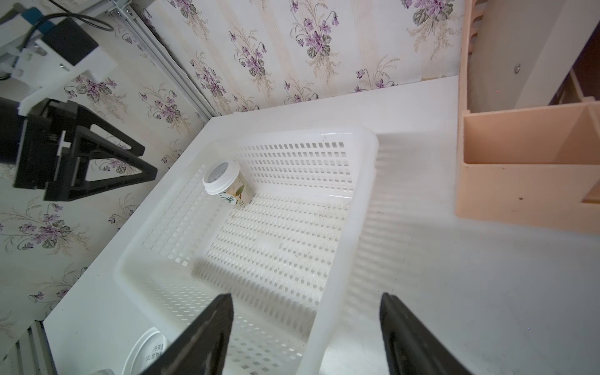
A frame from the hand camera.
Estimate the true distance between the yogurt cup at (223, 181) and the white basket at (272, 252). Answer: approx 14.5 cm
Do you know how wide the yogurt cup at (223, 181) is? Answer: roughly 6.4 cm
